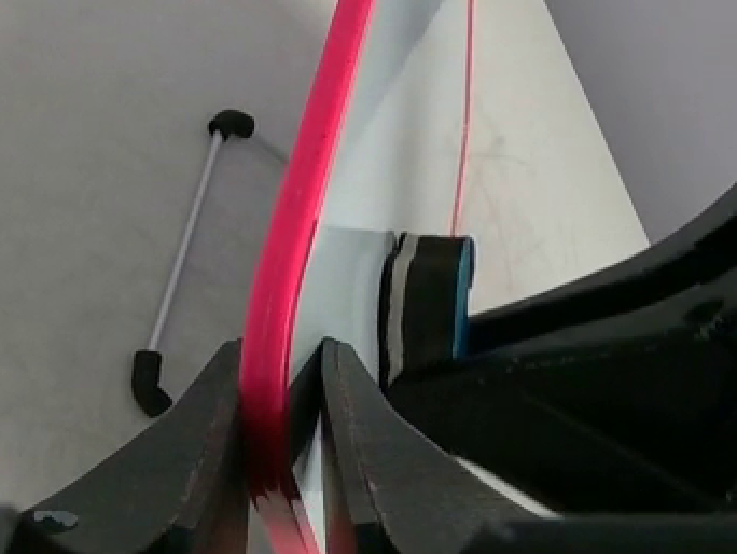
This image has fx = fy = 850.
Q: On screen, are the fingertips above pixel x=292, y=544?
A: Yes.
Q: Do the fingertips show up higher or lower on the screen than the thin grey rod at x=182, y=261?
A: Lower.
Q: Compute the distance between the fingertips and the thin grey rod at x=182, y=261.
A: 8.8 inches.
